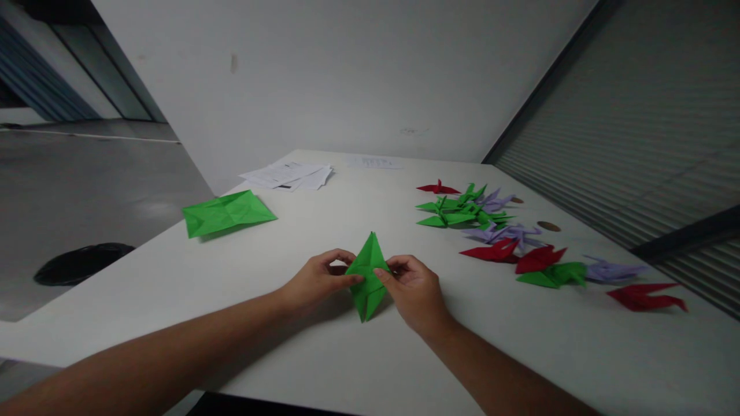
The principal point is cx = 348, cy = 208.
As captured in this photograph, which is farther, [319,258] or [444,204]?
[444,204]

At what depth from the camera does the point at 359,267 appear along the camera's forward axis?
297 mm

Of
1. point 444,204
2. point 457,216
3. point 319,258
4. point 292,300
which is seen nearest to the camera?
point 292,300

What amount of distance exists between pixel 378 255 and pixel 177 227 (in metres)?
0.477

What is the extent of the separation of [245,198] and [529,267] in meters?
0.758

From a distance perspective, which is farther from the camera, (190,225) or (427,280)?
(190,225)

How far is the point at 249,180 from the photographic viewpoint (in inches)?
26.89

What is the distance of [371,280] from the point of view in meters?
0.295

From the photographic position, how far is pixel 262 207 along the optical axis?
54.3 cm

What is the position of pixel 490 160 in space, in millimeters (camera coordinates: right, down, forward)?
(835, -374, 1076)

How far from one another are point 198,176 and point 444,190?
1613mm

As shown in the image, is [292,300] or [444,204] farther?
[444,204]

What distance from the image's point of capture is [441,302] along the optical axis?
0.824ft

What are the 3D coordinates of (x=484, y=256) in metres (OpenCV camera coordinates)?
(0.307, 0.144, 0.415)

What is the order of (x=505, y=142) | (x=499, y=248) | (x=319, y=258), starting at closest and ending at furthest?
(x=319, y=258)
(x=499, y=248)
(x=505, y=142)

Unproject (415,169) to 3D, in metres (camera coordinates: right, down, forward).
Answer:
(0.318, -0.245, 0.869)

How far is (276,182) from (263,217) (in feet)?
0.807

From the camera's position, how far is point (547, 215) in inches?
24.13

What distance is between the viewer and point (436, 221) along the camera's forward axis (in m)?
0.518

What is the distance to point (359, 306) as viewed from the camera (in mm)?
292

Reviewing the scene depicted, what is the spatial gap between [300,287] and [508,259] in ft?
1.510

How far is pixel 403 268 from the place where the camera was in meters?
0.315

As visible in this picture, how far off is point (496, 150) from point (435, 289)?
1.218m
